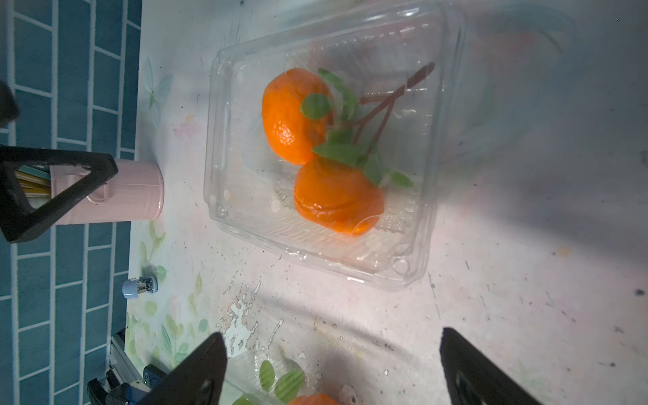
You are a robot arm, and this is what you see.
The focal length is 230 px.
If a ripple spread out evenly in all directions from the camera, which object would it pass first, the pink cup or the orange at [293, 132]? The orange.
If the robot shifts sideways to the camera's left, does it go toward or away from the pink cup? Toward.
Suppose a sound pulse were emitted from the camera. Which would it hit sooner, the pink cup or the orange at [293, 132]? The orange.
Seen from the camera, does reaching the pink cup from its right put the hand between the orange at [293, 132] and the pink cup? Yes.
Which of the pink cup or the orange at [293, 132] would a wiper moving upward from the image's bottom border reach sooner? The pink cup.
